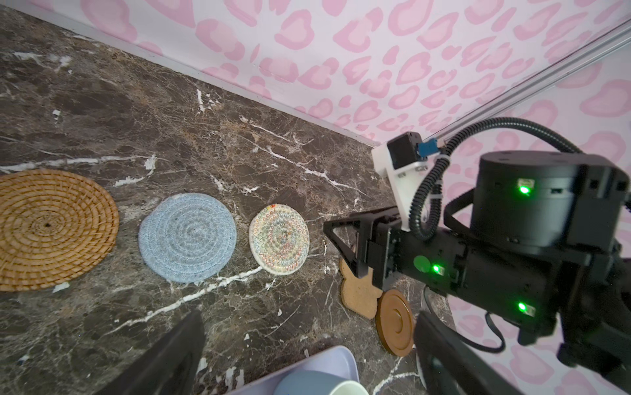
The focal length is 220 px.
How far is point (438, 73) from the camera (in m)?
0.483
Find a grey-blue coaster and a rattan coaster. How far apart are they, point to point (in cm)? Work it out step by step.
Grey-blue coaster: at (187, 236), depth ≈ 27.2 cm
Rattan coaster: at (58, 210), depth ≈ 21.4 cm
Difference in the image plane ≈ 10.0 cm
Depth difference = 27.2 − 21.4 = 5.8 cm
Total distance = √(difference in the image plane² + depth difference²) = √(10.0² + 5.8²) = 11.6 cm
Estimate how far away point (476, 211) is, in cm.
17.0
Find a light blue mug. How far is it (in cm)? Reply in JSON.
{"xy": [303, 381], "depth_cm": 24.7}
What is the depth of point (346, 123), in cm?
58.6
